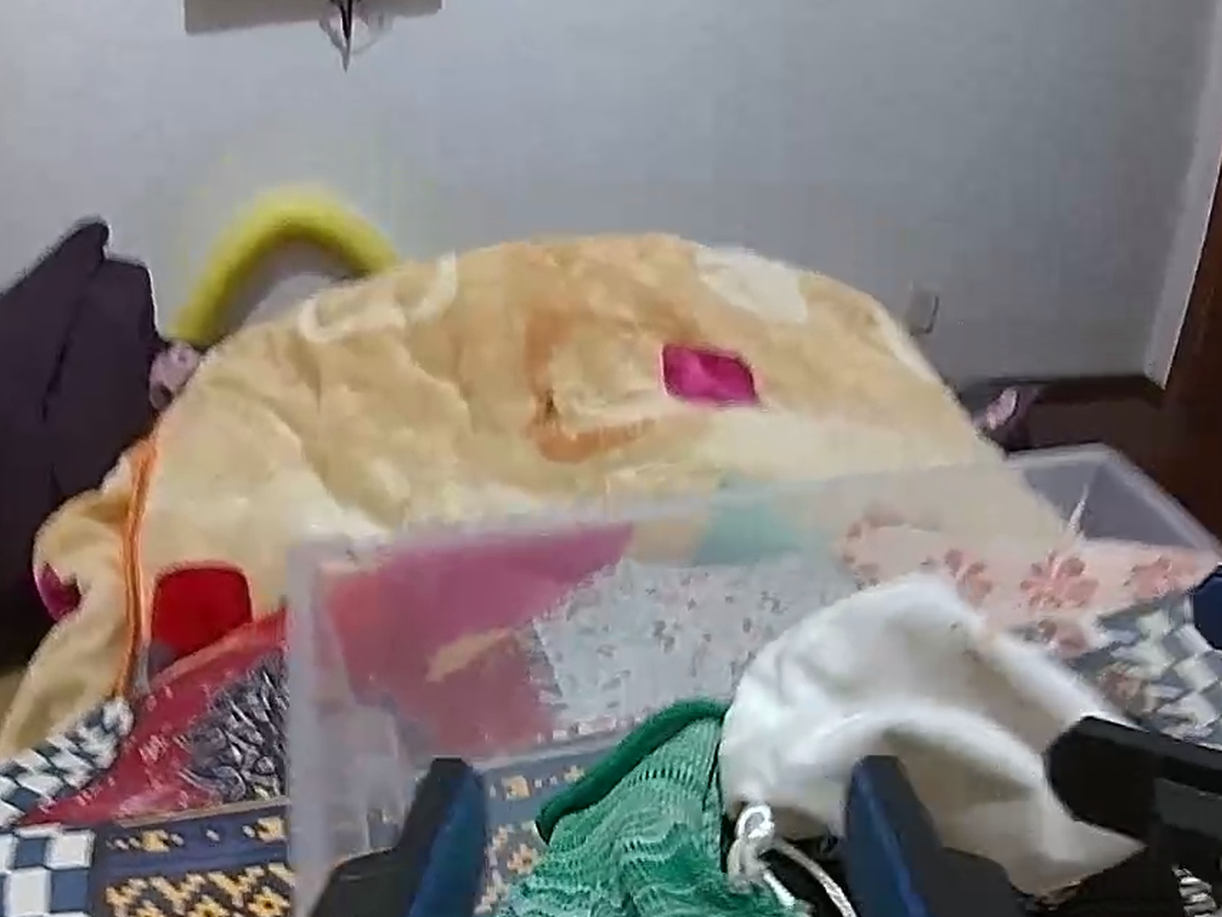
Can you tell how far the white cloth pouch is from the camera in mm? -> 175 mm.
